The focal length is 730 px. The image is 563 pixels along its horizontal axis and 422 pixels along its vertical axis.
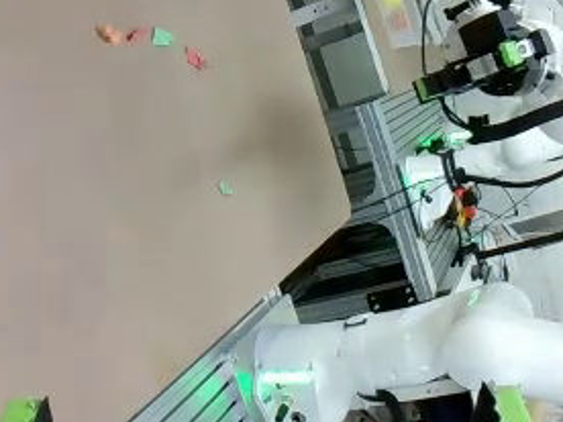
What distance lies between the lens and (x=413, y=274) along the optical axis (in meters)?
2.175

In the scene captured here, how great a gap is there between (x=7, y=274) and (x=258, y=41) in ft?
2.012

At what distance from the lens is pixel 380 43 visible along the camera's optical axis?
6.620 feet

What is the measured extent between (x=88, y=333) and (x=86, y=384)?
0.042 meters

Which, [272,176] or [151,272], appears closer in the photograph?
[151,272]

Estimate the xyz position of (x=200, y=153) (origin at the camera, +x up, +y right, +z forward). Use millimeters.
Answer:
(63, -88, 800)

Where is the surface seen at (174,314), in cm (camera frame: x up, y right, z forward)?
(-9.9, -10.2, 68.9)

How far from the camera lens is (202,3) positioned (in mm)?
895

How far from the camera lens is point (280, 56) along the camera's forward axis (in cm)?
108.6

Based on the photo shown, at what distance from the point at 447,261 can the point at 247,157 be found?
5.453ft

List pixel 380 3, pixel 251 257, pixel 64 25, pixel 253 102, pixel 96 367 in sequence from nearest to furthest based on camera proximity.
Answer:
pixel 96 367 → pixel 64 25 → pixel 251 257 → pixel 253 102 → pixel 380 3

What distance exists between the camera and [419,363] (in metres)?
0.989

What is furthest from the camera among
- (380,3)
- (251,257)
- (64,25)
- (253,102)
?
(380,3)

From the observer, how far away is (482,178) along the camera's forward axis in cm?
219.6

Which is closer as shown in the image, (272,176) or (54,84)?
(54,84)

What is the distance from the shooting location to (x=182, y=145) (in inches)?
30.29

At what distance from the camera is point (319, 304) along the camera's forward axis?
7.950 ft

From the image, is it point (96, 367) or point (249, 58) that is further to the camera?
point (249, 58)

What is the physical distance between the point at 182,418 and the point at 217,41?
481 millimetres

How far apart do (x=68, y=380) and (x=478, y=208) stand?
7.731ft

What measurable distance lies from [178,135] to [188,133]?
21 mm

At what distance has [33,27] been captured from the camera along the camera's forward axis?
59.3 centimetres

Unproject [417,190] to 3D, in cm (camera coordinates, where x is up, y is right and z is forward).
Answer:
(6.0, 39.5, 211.6)
